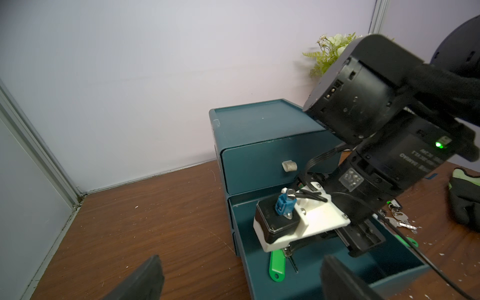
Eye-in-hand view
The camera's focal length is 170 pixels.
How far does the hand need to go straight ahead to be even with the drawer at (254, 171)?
Approximately 14.9 centimeters.

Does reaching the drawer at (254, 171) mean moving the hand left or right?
Right.

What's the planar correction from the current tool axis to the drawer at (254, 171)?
Right: 2.0 centimeters, down: 3.2 centimeters.

